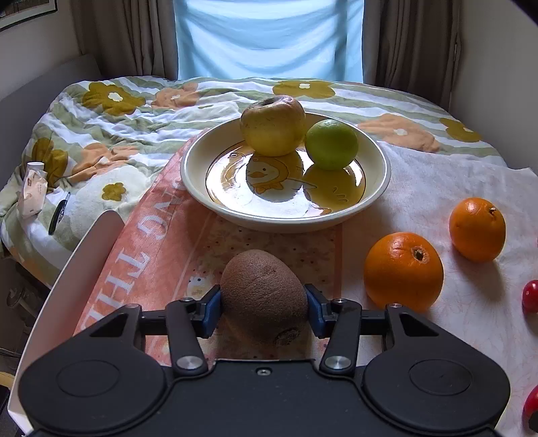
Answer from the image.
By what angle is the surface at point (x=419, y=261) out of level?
7 deg
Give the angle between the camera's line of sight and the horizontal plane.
47 deg
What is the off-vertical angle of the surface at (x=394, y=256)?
66 deg
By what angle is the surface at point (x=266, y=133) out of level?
78 deg
